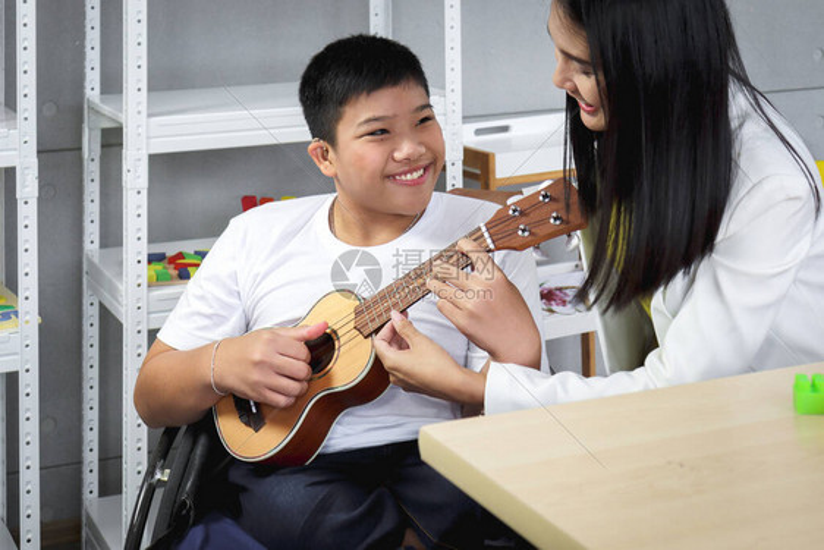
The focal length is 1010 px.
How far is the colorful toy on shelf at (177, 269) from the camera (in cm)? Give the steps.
Opposite edges: (148, 255), (208, 252)
Actual size ≈ 11.6 cm
Apparent size = √((208 - 148)² + (255 - 252)²) = 60 px
Distance from the camera = focal length × actual size / apparent size = 1010 × 11.6 / 60 = 195.3 cm
